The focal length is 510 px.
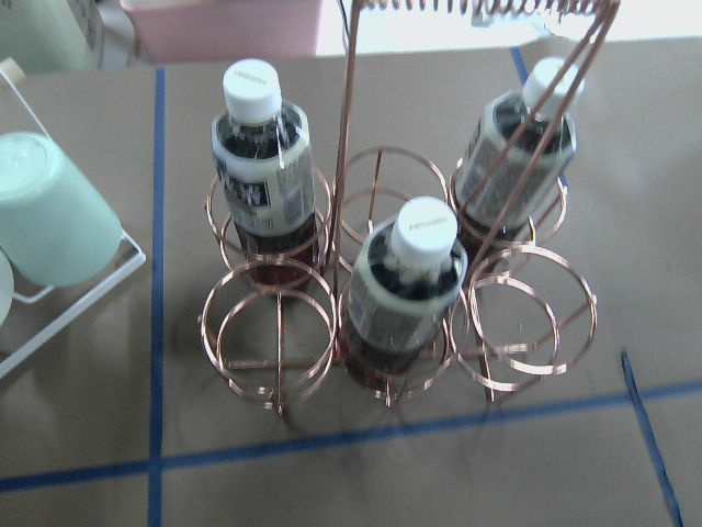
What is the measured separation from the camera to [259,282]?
431mm

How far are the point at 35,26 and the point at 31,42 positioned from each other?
2.0 centimetres

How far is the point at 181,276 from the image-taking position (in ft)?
1.49

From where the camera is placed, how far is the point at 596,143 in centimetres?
54.5

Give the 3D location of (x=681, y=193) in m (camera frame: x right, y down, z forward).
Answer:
(0.342, -0.075, 0.527)

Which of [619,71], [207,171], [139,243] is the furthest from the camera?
[619,71]

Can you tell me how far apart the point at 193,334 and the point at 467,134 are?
340 millimetres

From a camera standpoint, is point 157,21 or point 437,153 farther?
point 157,21

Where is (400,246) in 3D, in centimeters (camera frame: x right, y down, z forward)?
(2.5, -1.0, 25.5)

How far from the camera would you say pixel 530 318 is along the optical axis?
1.510 feet

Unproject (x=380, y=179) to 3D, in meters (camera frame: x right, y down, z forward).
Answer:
(0.029, -0.087, 0.510)

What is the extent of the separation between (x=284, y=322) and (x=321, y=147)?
188mm

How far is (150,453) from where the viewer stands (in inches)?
15.47

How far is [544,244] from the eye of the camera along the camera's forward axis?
493mm

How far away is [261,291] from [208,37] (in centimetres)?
38.2

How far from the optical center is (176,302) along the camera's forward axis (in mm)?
444

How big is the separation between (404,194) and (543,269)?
15.0cm

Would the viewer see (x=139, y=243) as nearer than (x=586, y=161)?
Yes

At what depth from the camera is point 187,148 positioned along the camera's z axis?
1.669ft

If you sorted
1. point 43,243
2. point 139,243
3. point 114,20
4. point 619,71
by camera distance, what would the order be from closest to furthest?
1. point 43,243
2. point 139,243
3. point 619,71
4. point 114,20

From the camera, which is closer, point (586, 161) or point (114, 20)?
point (586, 161)

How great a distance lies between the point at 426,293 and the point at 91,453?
29.5 centimetres

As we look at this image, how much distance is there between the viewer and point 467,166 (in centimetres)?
35.7
